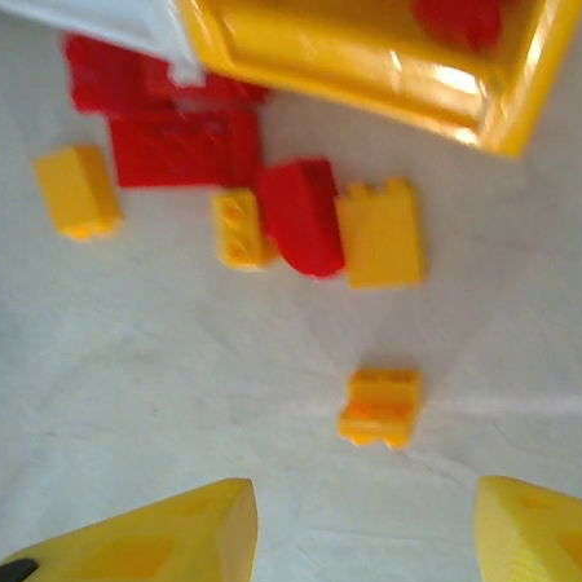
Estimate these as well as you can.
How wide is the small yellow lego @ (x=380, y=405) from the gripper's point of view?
roughly 0.033 meters
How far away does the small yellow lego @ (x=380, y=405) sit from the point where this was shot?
roughly 0.226 meters
